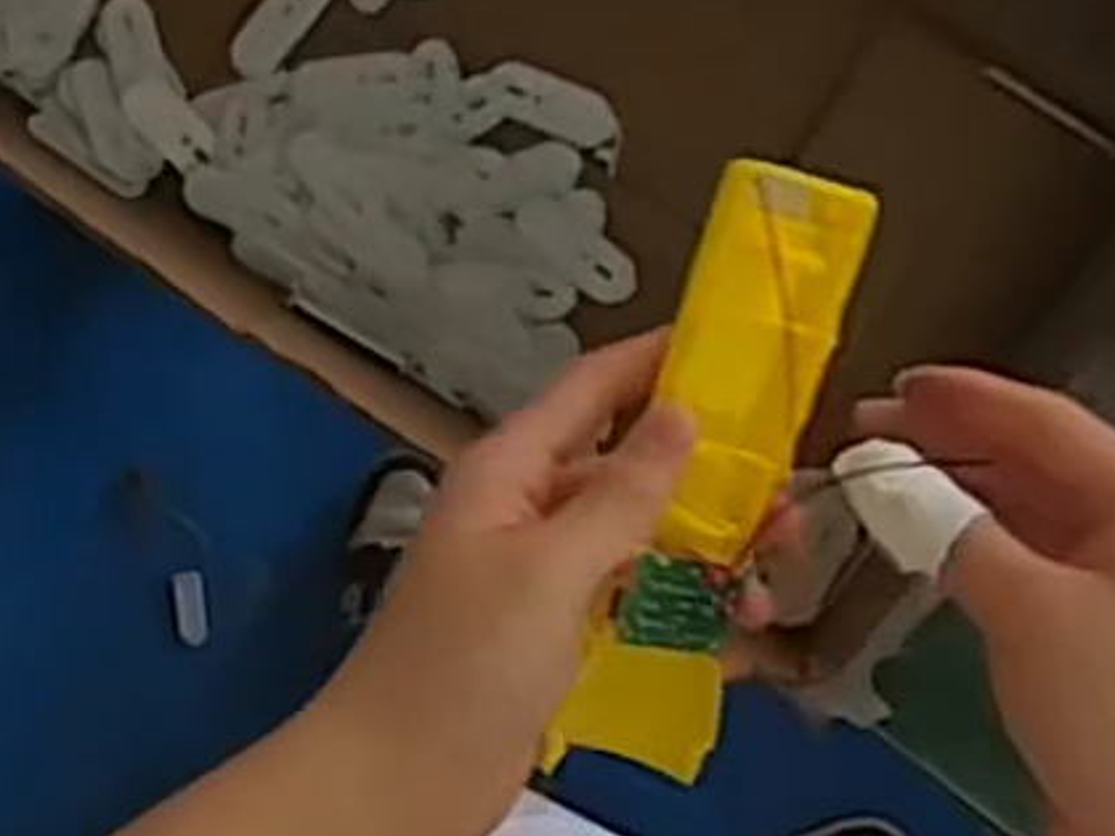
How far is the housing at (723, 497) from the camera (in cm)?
45.5
